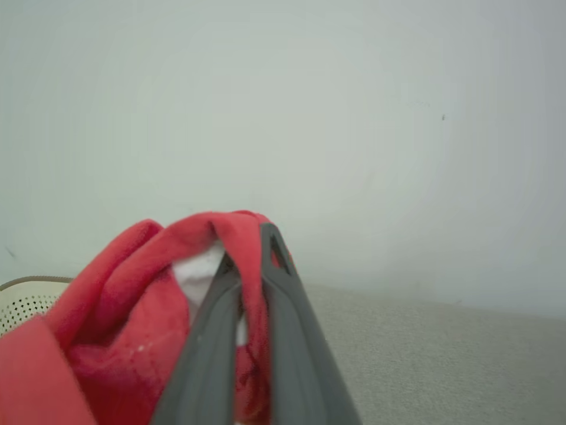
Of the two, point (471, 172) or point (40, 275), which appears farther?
point (40, 275)

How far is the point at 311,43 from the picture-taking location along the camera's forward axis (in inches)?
16.10

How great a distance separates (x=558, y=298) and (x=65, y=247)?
964 mm

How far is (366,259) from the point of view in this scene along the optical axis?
542mm

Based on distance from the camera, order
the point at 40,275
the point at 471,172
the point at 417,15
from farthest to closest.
the point at 40,275 > the point at 471,172 > the point at 417,15

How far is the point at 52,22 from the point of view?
0.395 m

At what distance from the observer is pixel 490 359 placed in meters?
0.306

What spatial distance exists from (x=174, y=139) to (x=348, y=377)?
0.416m

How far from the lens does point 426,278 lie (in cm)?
55.2

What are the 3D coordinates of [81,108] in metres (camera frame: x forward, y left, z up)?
(0.451, 0.348, 0.179)

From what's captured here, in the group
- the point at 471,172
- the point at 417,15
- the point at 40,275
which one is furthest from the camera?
the point at 40,275

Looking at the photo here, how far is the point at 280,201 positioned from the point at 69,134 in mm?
399

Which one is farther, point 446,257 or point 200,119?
point 446,257

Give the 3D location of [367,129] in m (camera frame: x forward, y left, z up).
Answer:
(0.453, -0.127, 0.127)

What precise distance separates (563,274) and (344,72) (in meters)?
0.518

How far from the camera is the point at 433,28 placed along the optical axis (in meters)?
0.398

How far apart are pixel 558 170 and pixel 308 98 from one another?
39.6cm

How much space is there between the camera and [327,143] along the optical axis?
46.4 cm

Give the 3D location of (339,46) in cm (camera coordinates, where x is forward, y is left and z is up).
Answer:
(41.0, -7.9, 23.5)

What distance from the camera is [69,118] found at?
45.8cm

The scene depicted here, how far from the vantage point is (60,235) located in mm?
554

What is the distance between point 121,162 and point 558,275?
79.8cm
